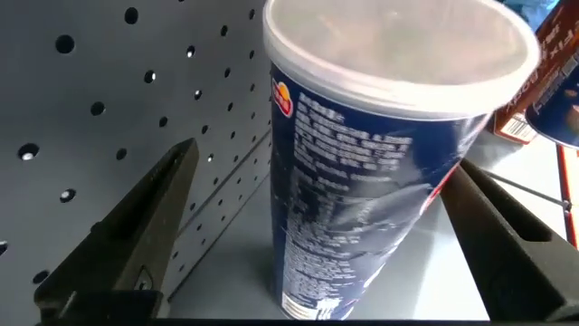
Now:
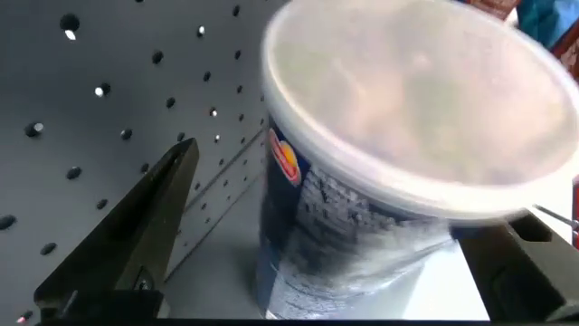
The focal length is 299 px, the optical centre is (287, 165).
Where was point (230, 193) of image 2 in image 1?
[242, 192]
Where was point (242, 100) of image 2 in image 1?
[255, 99]
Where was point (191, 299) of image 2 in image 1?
[212, 295]
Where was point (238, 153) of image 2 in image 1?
[249, 151]
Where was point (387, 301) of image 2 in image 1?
[400, 286]
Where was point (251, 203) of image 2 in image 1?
[261, 202]
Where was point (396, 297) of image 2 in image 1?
[408, 282]
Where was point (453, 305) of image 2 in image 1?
[463, 286]
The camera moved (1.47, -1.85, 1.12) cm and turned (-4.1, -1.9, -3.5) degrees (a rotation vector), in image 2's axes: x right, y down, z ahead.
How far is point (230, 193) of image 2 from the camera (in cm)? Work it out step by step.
Same point in image 1: (242, 192)
Lens distortion: small
With the camera's turn undone = (242, 192) rotated by (4.1, 1.9, 3.5) degrees = (251, 168)
Shift in y = 168 - 193 = -25 px
Pixels from centre = 168 - 165 = 3 px
Depth = (focal length * move down - pixels from centre * move ahead) / shift = (299 * (-1.85) - 3 * 1.12) / (-25) = (-553.15 - 3.36) / (-25) = -556.51 / (-25) = 22.3 cm
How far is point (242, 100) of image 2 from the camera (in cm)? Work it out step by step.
Same point in image 1: (255, 99)
Lens distortion: small
With the camera's turn undone = (255, 99) rotated by (4.1, 1.9, 3.5) degrees = (269, 75)
Shift in x = 269 - 242 = 27 px
Pixels from centre = 269 - 287 = -18 px
Depth = (focal length * move right - pixels from centre * move ahead) / shift = (299 * 1.47 - (-18) * 1.12) / 27 = (439.53 - (-20.16)) / 27 = 459.69 / 27 = 17.0 cm
